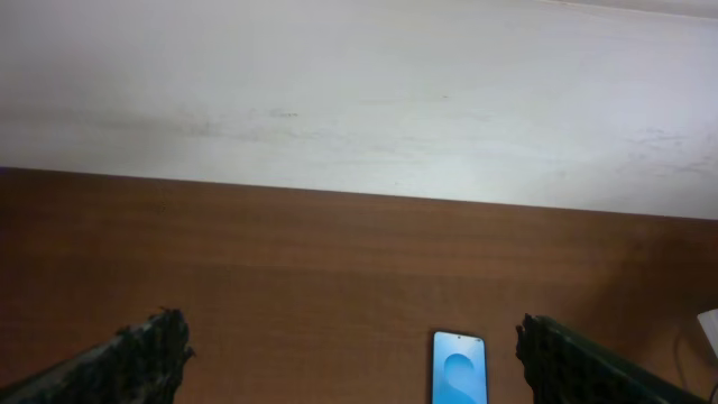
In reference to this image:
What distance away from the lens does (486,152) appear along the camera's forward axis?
0.562 metres

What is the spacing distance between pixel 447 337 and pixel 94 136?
602 millimetres

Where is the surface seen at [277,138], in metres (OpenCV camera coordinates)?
(-0.123, -0.096, 0.544)

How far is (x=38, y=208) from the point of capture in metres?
0.572

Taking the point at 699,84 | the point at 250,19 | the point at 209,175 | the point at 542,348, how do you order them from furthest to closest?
the point at 209,175 → the point at 699,84 → the point at 250,19 → the point at 542,348

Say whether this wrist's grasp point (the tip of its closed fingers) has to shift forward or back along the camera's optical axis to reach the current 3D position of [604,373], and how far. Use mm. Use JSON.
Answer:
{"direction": "back", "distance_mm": 27}

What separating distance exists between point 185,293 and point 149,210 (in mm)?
165

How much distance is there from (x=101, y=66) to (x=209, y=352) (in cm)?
38.6

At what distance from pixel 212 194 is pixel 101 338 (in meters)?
0.258

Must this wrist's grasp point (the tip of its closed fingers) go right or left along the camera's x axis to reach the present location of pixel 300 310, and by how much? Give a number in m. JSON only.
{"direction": "left", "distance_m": 0.086}

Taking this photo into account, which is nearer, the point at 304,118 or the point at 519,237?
the point at 304,118

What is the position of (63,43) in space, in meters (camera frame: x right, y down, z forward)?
(-0.342, -0.184, 0.415)

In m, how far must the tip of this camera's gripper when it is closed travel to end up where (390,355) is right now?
0.450

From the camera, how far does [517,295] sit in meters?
0.579

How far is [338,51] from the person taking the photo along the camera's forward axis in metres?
0.421

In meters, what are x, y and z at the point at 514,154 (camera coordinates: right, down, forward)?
(0.240, -0.076, 0.566)

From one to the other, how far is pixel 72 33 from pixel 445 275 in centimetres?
58.2

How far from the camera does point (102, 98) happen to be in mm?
483

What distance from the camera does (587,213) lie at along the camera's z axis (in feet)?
2.264

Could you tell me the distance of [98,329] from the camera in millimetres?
483

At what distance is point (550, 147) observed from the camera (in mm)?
553

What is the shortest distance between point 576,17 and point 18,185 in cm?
83.2

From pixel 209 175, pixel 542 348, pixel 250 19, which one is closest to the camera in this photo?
pixel 542 348

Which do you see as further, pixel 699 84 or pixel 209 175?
pixel 209 175

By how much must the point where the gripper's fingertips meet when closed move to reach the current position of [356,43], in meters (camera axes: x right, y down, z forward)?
(-0.004, -0.215, 0.317)

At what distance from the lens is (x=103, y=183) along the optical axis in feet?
2.001

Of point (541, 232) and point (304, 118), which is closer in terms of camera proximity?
point (304, 118)
